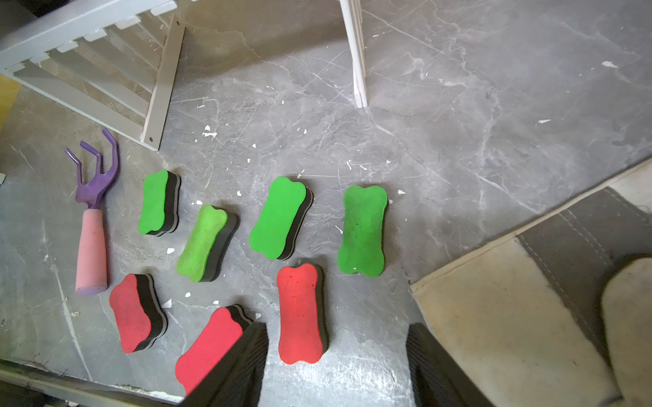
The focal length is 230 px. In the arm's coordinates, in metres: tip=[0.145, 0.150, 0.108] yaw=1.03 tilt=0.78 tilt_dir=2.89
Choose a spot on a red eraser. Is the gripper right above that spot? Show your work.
Red eraser: pixel (302, 344)
Where the gripper would land: (368, 305)
Offset right in the image ≈ -0.053 m
Offset up in the image ≈ -0.027 m
Image right, in the arm's axes = (cos(yaw), sin(yaw)) = (cos(1.03), sin(1.03)) = (0.515, 0.857)
Image up, in the arm's axes = (-sin(yaw), cos(yaw)) = (-0.857, 0.515)
Move = offset right · image right + offset up · image up = -0.053 · (0.515, 0.857) + (-0.027) · (-0.857, 0.515) = (-0.004, -0.059) m
Target = tip + move = (0.145, 0.150) + (-0.004, -0.059) = (0.141, 0.091) m
Length of the move = √((-0.004)² + (-0.059)²) = 0.059 m
Lined up (within 0.02 m)? 0.059 ≥ 0.02, so no
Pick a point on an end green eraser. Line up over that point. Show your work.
End green eraser: pixel (159, 219)
Where the gripper would land: (368, 305)
Offset right in the image ≈ -0.231 m
Offset up in the image ≈ 0.077 m
Image right, in the arm's axes = (cos(yaw), sin(yaw)) = (cos(1.03), sin(1.03)) = (0.515, 0.857)
Image up, in the arm's axes = (-sin(yaw), cos(yaw)) = (-0.857, 0.515)
Move = offset right · image right + offset up · image up = -0.231 · (0.515, 0.857) + 0.077 · (-0.857, 0.515) = (-0.185, -0.158) m
Target = tip + move = (0.145, 0.150) + (-0.185, -0.158) = (-0.040, -0.008) m
Length of the move = √((-0.185)² + (-0.158)²) = 0.243 m
Lined up to begin with (within 0.02 m)? 0.243 ≥ 0.02, so no
